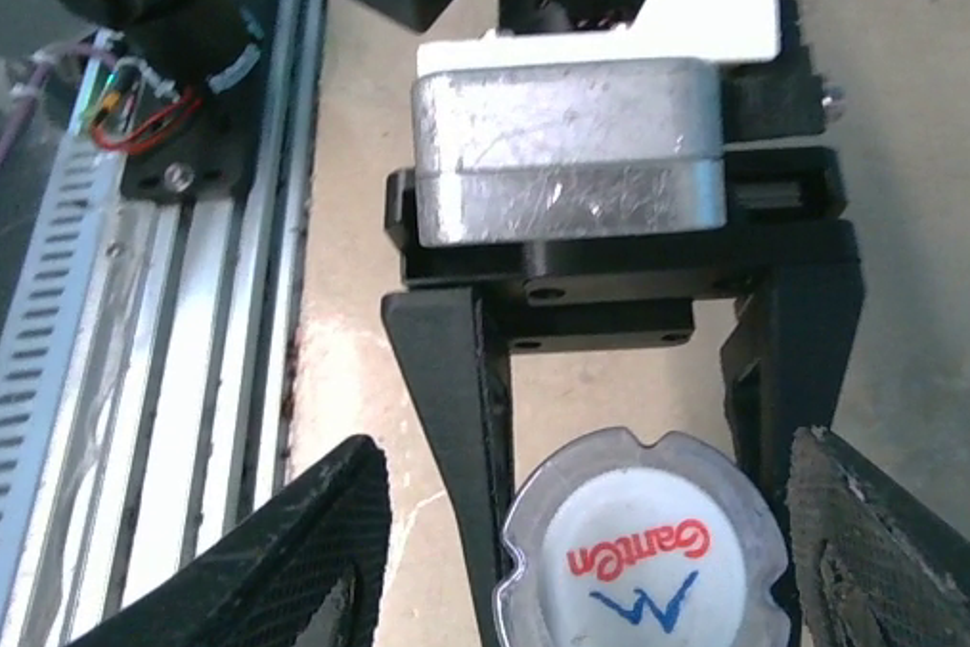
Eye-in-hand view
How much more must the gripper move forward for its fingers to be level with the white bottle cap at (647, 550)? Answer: 0.6 in.
